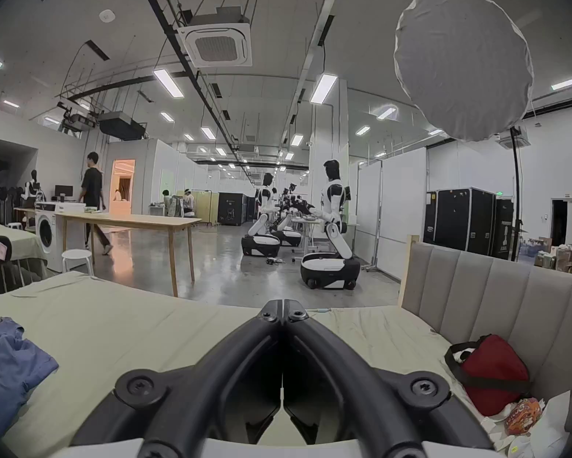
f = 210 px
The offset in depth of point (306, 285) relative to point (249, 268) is -0.6 m.
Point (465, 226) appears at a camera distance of 2.7 m.
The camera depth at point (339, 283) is 2.3 m.
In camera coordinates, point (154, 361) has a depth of 0.5 m.
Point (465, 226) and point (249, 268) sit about 3.7 m from each other.
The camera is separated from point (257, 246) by 3.6 m.
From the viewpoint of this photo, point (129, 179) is 5.8 m away.
